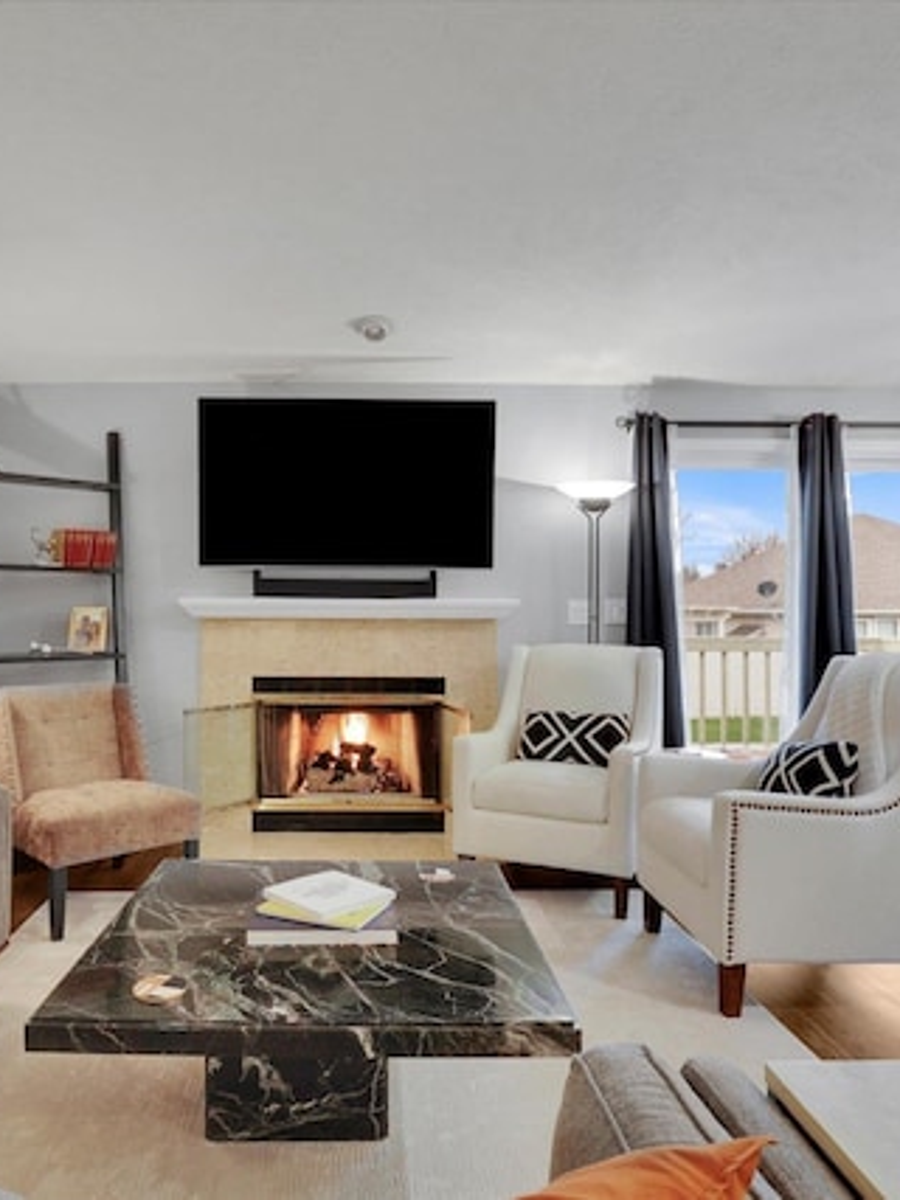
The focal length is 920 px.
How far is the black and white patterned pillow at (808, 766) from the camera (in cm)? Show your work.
Endpoints: (763, 769), (859, 769)
Actual size ~ 29.0 cm
Apparent size = 859 - 763 = 96 px
Distance = focal length * actual size / apparent size = 920 * 29.0 / 96 = 277.9 cm
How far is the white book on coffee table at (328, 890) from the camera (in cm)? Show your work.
Endpoints: (262, 893), (395, 893)
Actual size ~ 30.7 cm
Apparent size = 395 - 262 = 133 px
Distance = focal length * actual size / apparent size = 920 * 30.7 / 133 = 212.4 cm
